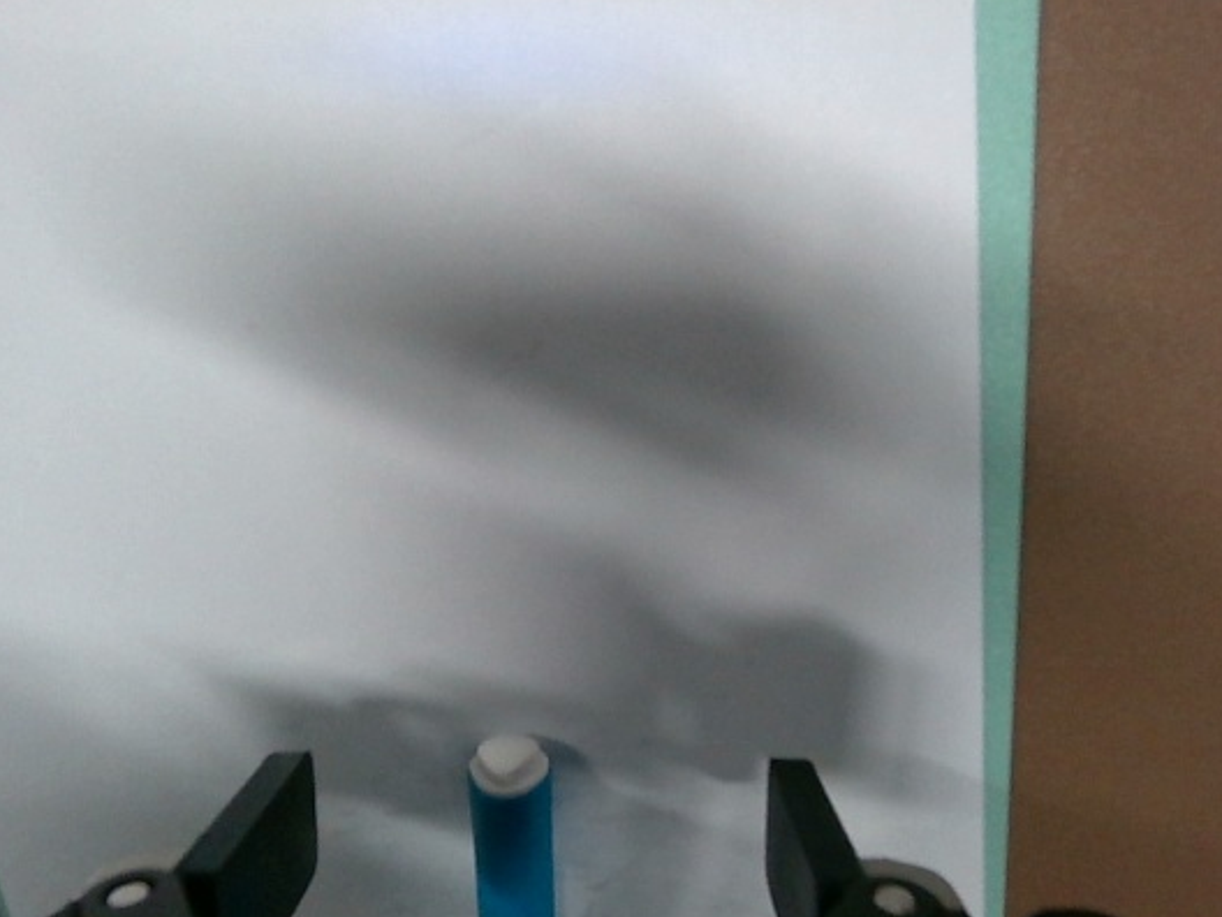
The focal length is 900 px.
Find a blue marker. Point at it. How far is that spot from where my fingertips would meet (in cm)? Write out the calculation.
Where the fingertips would meet: pixel (548, 791), depth ≈ 16.4 cm
Blue marker: pixel (512, 876), depth ≈ 17.0 cm
Forward = object depth - fingertip depth = 17.0 - 16.4 = 0.6 cm
Right of the fingertips ≈ -0.7 cm
Down from the fingertips ≈ 1.9 cm
Straight-line distance = √(forward² + right² + down²) = √(0.6² + (-0.7)² + 1.9²) = 2.1 cm
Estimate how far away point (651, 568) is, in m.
0.17
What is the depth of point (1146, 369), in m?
0.15
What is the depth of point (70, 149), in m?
0.15
